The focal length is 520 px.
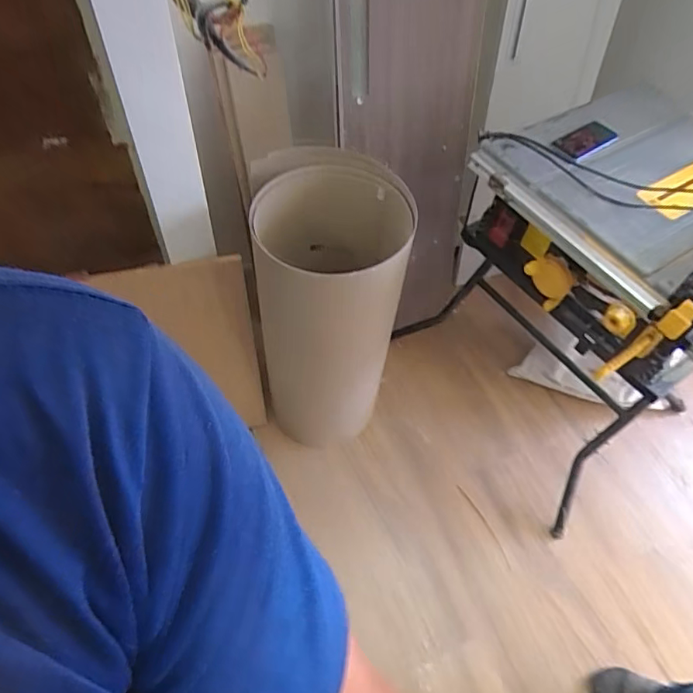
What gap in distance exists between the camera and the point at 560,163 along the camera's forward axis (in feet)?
3.549

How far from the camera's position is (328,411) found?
1604mm

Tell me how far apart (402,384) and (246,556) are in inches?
61.82

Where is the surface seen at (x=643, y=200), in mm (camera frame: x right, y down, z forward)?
(588, -290, 1023)

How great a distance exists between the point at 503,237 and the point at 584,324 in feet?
0.927

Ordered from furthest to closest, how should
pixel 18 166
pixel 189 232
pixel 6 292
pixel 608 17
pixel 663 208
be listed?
1. pixel 608 17
2. pixel 18 166
3. pixel 189 232
4. pixel 663 208
5. pixel 6 292

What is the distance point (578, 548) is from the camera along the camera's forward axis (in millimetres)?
1536

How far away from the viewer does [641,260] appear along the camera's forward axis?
96.2cm

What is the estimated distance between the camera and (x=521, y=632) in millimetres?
1385

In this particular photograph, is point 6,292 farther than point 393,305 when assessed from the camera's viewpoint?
No

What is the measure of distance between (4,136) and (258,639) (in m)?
1.496

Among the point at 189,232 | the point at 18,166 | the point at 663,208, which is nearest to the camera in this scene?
the point at 663,208

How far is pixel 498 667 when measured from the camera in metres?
1.329

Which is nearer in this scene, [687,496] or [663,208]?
[663,208]

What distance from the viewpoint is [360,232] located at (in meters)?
1.261

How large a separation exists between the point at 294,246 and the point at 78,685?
1.270 meters

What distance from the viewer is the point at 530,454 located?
63.87 inches

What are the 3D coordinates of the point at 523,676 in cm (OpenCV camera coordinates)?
(46.3, 86.2, 134.7)

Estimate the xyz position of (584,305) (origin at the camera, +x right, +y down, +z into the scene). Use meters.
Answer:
(0.555, -0.095, 1.201)

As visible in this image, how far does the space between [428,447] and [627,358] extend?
2.370ft

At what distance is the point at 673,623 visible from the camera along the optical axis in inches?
56.36

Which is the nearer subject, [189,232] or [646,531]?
[189,232]

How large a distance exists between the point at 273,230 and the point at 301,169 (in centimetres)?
23.8
